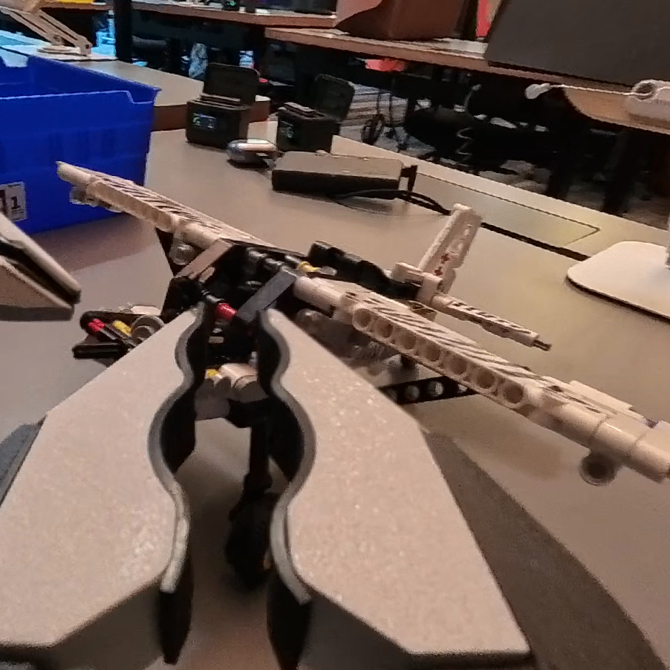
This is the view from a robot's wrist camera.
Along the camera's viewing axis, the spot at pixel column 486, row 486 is 8.8 cm out.
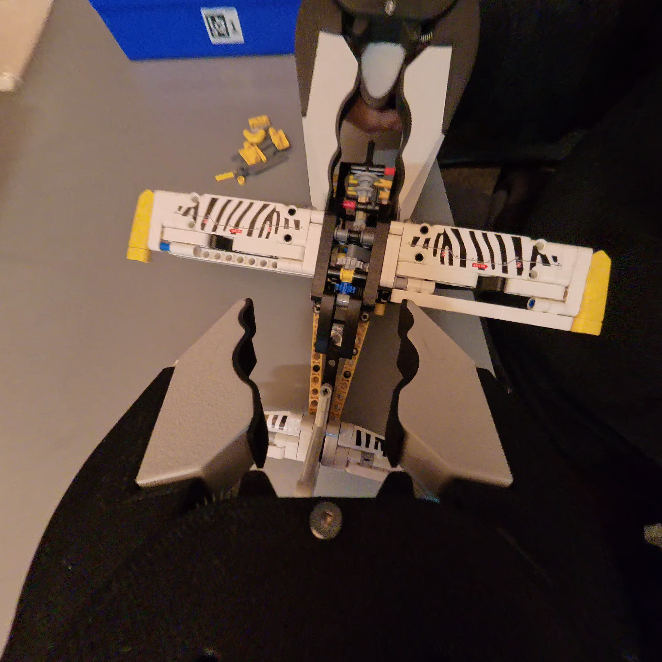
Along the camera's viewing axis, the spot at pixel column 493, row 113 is 29.7 cm out.
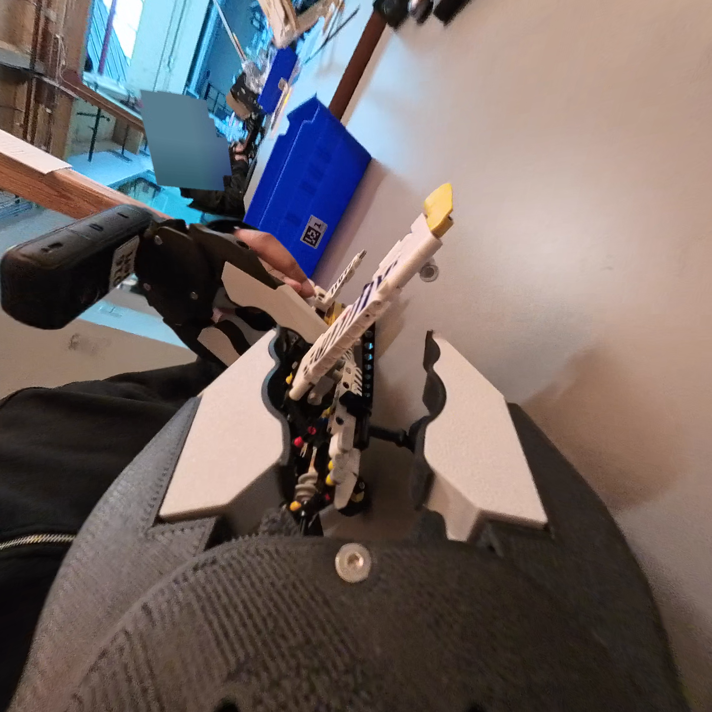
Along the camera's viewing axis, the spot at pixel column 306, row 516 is 15.0 cm out.
